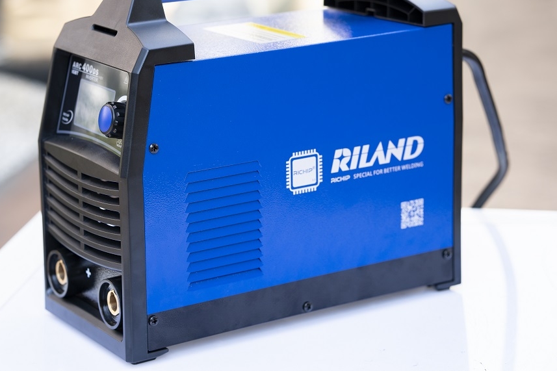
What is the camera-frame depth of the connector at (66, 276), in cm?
113.7
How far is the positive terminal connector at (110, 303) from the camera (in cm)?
106.4
